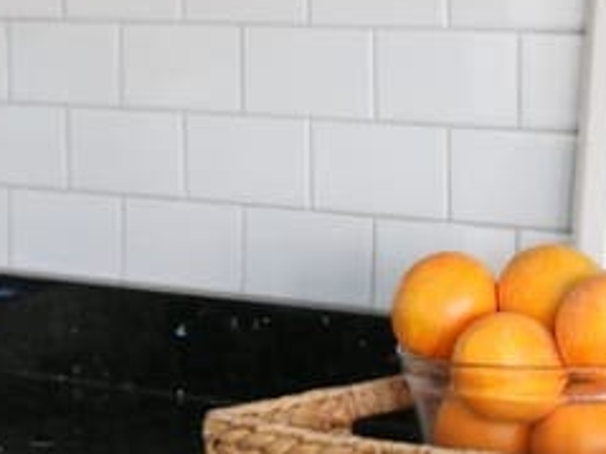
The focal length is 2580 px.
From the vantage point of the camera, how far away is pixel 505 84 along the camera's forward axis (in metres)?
2.24

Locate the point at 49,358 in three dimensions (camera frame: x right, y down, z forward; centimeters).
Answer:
(-26, 13, 265)

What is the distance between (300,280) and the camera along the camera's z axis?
2422 mm

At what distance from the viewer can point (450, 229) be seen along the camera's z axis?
230 cm

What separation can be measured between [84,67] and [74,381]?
32cm

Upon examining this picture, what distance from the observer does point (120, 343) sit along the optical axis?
2.58 meters

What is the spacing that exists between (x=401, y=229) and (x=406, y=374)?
1.56 ft

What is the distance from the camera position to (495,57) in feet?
7.37

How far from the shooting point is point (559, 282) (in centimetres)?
186

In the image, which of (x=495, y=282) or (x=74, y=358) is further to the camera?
(x=74, y=358)

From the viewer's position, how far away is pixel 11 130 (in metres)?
2.68

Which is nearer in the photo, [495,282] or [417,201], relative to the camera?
[495,282]

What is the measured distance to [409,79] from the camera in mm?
2320

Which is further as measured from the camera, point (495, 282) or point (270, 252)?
point (270, 252)

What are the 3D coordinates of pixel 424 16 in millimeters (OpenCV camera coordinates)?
(108, -188, 2297)

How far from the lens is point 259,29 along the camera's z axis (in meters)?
2.43

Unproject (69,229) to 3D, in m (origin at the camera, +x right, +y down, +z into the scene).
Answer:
(-0.24, 0.00, 2.63)

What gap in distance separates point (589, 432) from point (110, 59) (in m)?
0.95

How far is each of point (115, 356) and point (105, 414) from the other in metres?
0.13

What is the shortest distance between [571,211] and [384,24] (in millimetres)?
272

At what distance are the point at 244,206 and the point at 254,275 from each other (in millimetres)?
66
